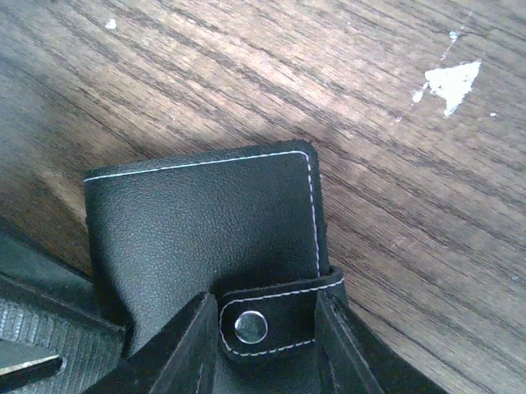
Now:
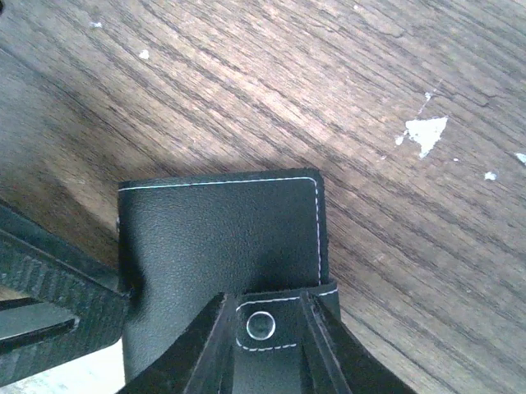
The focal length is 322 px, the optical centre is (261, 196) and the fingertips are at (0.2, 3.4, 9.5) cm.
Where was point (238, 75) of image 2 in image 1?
[217, 36]
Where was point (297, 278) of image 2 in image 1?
[292, 271]
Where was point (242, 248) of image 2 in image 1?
[224, 240]
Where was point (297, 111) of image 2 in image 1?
[290, 72]
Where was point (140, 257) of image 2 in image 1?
[111, 256]
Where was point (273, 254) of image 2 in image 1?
[261, 244]
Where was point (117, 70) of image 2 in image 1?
[84, 45]
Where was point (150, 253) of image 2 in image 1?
[121, 251]
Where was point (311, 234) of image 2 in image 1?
[306, 218]
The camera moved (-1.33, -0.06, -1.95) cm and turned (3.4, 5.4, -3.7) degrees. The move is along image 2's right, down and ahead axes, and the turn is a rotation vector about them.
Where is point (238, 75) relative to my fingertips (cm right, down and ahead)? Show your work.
In image 1: (217, 36)
Lens distortion: small
Without the rotation = (217, 36) rotated by (-3.4, -5.4, 3.7) degrees = (197, 53)
Shift in x = 197 - 238 = -41 px
Pixels from centre = 197 - 261 = -64 px
Depth = (focal length · move right - pixels from centre · move ahead) / shift = (322 · (-1.33) - (-64) · (-1.95)) / (-41) = (-428.26 - 124.8) / (-41) = -553.06 / (-41) = 13.5 cm
Right of the camera = (x - centre x) · depth / focal length = (238 - 261) · 13.5 / 322 = -1.0 cm
Down from the camera = (y - centre y) · depth / focal length = (75 - 196) · 13.5 / 322 = -5.1 cm
Offset = (right, down, depth) - fingertips = (-1.0, -5.1, 13.5) - (0.2, 3.4, 9.5) = (-1.2, -8.5, 4.0) cm
Between the fingers? no
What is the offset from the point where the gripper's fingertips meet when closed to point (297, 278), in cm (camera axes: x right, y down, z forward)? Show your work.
In image 1: (292, 271)
Lens distortion: small
Without the rotation = (292, 271) rotated by (-3.4, -5.4, 3.7) degrees = (256, 292)
Shift in x = 256 - 297 = -41 px
Pixels from centre = 256 - 261 = -5 px
Depth = (focal length · move right - pixels from centre · move ahead) / shift = (322 · (-1.33) - (-5) · (-1.95)) / (-41) = (-428.26 - 9.75) / (-41) = -438.01 / (-41) = 10.7 cm
Right of the camera = (x - centre x) · depth / focal length = (297 - 261) · 10.7 / 322 = 1.2 cm
Down from the camera = (y - centre y) · depth / focal length = (278 - 196) · 10.7 / 322 = 2.7 cm
Offset = (right, down, depth) - fingertips = (1.2, 2.7, 10.7) - (0.2, 3.4, 9.5) = (1.0, -0.7, 1.2) cm
Between the fingers? maybe
